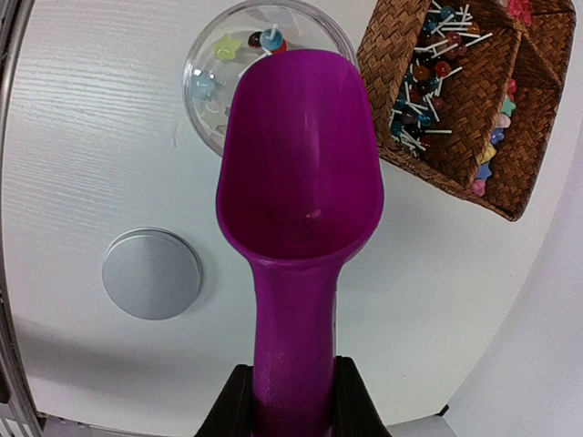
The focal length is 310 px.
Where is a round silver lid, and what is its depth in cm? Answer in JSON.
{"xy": [151, 273], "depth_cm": 24.4}
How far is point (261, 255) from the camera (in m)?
0.085
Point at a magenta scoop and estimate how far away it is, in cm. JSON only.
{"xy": [301, 182], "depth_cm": 12.9}
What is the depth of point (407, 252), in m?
0.317
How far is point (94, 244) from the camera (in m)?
0.229
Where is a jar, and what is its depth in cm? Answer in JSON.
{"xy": [205, 55], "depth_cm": 15.2}
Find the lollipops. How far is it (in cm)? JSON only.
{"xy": [437, 73], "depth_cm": 23.3}
